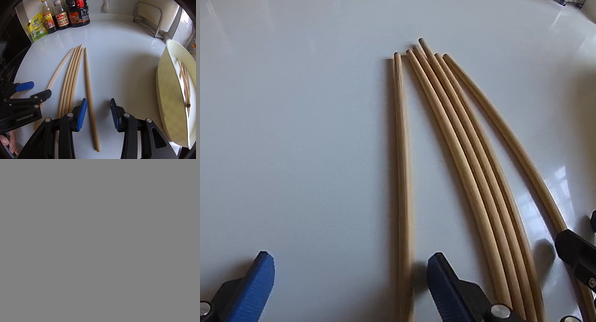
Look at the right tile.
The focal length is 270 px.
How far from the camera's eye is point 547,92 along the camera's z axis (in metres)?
0.198

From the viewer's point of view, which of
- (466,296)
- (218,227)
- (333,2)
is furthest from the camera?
(333,2)

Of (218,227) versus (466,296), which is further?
(218,227)

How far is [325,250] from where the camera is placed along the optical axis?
0.387ft

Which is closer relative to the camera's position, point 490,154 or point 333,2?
point 490,154

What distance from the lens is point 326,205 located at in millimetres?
128

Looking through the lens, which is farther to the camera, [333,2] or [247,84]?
[333,2]

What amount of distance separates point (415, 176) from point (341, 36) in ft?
0.403

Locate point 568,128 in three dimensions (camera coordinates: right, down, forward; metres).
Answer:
(0.138, -0.029, 0.185)

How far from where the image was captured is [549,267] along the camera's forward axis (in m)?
0.132

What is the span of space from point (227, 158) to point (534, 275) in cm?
18.2

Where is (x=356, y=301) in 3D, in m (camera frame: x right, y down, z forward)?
(-0.017, 0.064, 0.110)

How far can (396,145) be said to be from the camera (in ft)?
0.491

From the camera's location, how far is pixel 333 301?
0.108 m

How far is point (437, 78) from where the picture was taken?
0.580ft

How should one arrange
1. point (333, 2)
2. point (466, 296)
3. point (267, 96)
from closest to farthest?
point (466, 296) < point (267, 96) < point (333, 2)

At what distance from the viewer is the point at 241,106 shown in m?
0.146

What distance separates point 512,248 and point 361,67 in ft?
0.469

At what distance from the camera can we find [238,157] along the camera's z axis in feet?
0.430

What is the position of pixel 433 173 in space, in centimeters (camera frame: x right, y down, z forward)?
(1.9, 0.6, 14.5)

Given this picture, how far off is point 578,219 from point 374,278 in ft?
0.459

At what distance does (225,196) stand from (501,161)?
0.158 metres

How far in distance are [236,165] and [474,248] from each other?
0.135m
